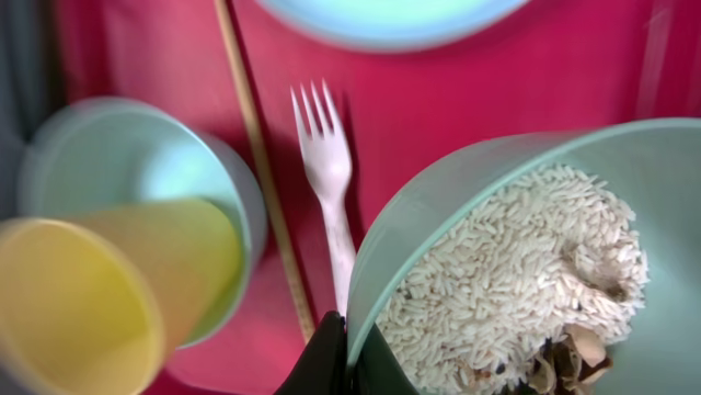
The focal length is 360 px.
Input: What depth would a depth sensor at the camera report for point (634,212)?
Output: Roughly 11.5 centimeters.
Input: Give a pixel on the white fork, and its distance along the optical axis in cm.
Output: (326,175), 18.7 centimeters
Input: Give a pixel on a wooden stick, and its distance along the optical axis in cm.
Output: (257,154), 19.4 centimeters
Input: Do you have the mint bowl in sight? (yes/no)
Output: Yes.
